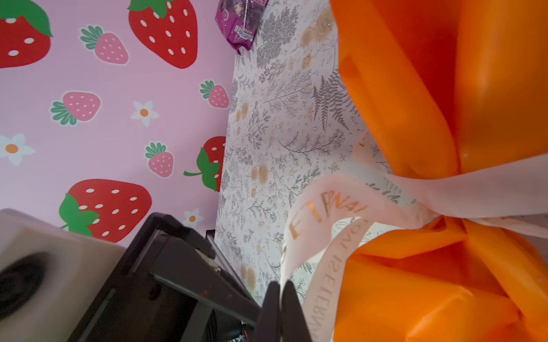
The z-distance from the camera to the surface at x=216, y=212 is seventy-six centimetres.
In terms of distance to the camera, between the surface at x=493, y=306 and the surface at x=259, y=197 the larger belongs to the surface at x=259, y=197.
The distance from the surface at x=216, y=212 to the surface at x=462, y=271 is seventy centimetres.
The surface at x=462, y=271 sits fourteen centimetres from the camera.
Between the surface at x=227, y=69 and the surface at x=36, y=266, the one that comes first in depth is the surface at x=36, y=266.
